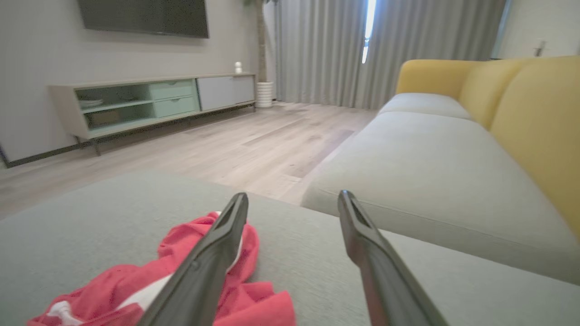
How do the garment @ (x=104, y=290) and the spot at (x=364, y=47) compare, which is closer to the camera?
The garment @ (x=104, y=290)
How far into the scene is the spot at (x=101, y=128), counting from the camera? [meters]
~1.67 meters
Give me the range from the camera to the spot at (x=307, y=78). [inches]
~142 inches
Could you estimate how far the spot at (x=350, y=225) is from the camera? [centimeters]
~9 centimeters
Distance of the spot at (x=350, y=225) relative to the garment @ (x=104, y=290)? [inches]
~9 inches
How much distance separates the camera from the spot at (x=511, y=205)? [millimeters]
~441 millimeters
